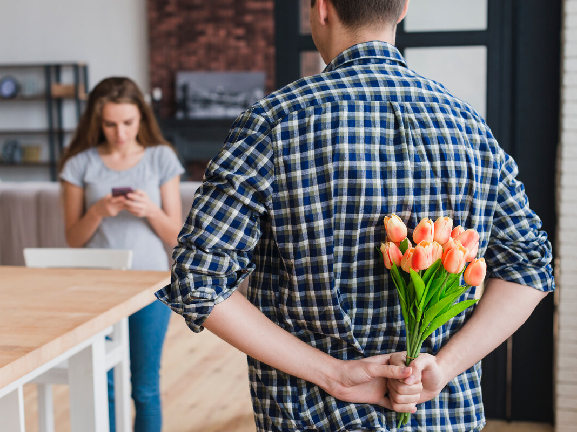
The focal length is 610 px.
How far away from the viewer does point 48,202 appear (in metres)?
4.30

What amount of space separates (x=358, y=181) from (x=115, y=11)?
28.8ft

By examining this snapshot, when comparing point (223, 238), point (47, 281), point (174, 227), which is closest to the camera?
point (223, 238)

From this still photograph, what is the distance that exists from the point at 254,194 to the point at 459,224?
30cm

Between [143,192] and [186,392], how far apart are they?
1.31 m

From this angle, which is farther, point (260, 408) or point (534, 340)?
point (534, 340)

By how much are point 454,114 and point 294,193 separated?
0.26 meters

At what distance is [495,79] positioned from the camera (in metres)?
2.47

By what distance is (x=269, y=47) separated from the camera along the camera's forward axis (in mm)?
8320

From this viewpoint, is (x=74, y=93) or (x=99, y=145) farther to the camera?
(x=74, y=93)

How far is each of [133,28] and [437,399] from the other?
8.70 meters

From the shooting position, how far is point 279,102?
2.65 feet

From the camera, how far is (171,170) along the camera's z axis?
227 centimetres

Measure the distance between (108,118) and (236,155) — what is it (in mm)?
1582

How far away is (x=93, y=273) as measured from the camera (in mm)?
1909

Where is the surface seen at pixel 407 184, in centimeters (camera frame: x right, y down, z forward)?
(16, -4, 82)

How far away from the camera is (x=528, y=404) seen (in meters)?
2.61

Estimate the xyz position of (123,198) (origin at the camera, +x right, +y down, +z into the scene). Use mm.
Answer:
(-560, -61, 2057)

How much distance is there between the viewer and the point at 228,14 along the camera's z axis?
27.5 feet

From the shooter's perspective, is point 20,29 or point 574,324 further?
point 20,29

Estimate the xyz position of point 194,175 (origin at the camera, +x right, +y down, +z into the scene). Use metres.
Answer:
(-1.32, -0.57, 8.48)

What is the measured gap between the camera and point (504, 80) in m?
2.48

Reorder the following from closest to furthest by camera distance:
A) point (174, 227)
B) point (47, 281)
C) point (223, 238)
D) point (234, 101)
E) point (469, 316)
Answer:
point (223, 238), point (469, 316), point (47, 281), point (174, 227), point (234, 101)
